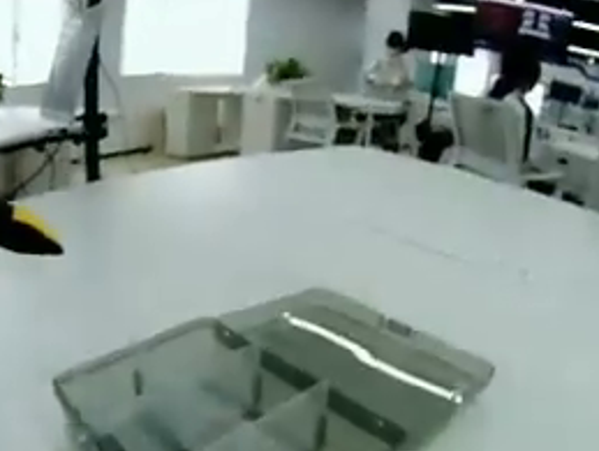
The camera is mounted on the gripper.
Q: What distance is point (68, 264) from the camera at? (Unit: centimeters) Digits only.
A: 49.8
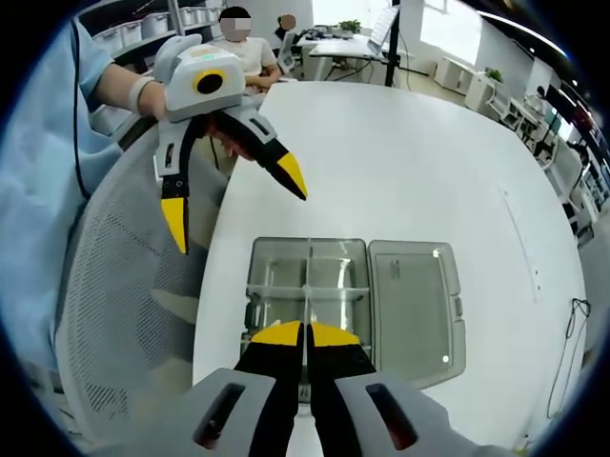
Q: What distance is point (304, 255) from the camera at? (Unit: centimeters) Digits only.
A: 24.1
